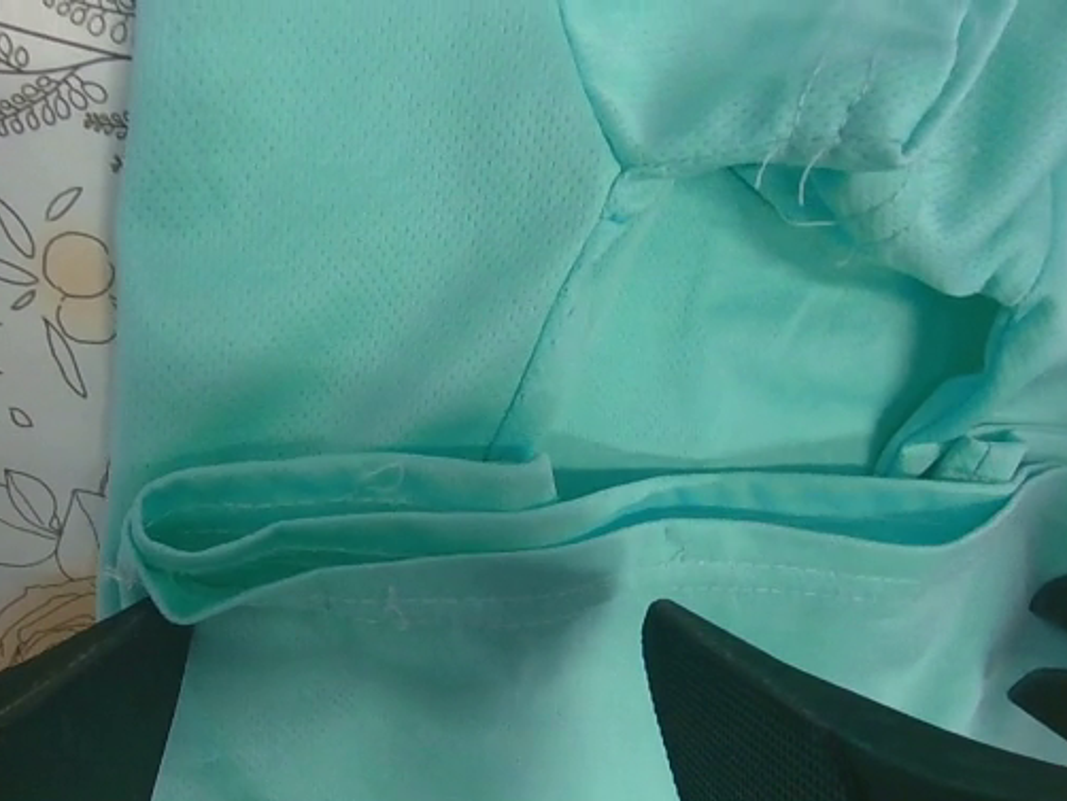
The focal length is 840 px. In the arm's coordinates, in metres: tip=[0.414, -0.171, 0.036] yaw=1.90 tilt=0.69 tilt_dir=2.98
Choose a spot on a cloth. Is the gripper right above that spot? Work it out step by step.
Cloth: at (543, 317)
Where the gripper would land: (403, 614)
Error right in the image ≈ 0.025 m
Error up in the image ≈ 0.053 m
Image right, in the arm's axes = (cos(yaw), sin(yaw)) = (cos(1.90), sin(1.90)) = (-0.323, 0.946)
Image up, in the arm's axes = (-sin(yaw), cos(yaw)) = (-0.946, -0.323)
Move = error right × image right + error up × image up = 0.025 × (-0.323, 0.946) + 0.053 × (-0.946, -0.323) = (-0.058, 0.007) m
New position = tip + move = (0.414, -0.171) + (-0.058, 0.007) = (0.356, -0.164) m
Distance to move = √((-0.058)² + 0.007²) = 0.058 m
Lined up (within 0.02 m)? 0.058 ≥ 0.02, so no
